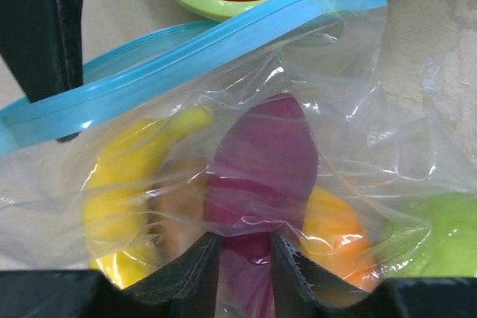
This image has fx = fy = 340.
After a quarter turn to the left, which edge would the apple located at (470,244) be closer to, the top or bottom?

Top

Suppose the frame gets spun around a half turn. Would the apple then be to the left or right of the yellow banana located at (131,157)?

Left

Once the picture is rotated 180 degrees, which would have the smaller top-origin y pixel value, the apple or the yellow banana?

The apple

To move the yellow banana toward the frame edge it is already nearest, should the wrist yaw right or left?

Right

